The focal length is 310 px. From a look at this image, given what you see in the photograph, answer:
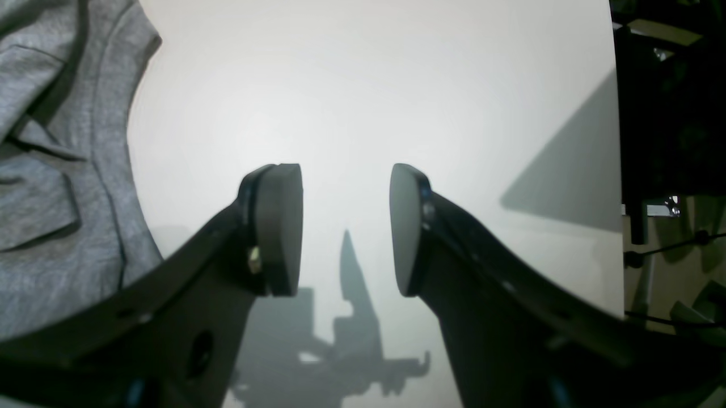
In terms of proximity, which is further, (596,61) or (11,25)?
(596,61)

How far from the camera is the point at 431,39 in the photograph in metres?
0.243

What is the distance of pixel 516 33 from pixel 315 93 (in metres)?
0.185

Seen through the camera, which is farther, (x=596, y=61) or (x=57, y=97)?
(x=596, y=61)

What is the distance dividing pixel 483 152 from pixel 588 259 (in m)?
0.139

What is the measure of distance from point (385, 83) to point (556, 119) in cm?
15.9

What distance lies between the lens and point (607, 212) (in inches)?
11.06

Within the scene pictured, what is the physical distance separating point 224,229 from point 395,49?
0.209 metres

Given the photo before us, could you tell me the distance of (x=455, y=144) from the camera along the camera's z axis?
0.813 ft

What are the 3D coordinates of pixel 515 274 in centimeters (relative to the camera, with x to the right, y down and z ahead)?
(3.0, 1.4, 6.2)

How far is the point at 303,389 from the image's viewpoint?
215 millimetres

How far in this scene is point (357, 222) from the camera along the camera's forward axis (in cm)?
22.6

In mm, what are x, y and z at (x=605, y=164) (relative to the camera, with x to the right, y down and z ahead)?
(220, -36, 282)

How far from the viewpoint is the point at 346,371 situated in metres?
0.224

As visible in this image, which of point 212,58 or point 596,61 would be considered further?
point 596,61

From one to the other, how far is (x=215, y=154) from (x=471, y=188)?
0.189 metres

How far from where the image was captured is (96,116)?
18.2cm

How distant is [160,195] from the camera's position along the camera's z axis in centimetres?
19.0

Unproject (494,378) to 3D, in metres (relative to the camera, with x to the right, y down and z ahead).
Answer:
(0.027, 0.036, 0.064)

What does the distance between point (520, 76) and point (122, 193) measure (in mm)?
308

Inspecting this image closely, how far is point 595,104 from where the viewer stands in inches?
11.18
